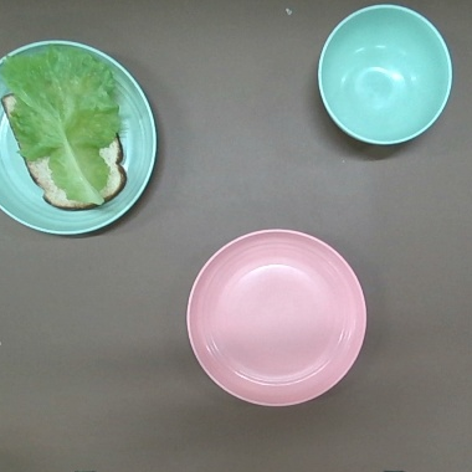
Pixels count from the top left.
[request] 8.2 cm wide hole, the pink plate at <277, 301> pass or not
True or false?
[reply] False.
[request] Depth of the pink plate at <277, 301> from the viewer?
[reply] 55.3 cm, roughly.
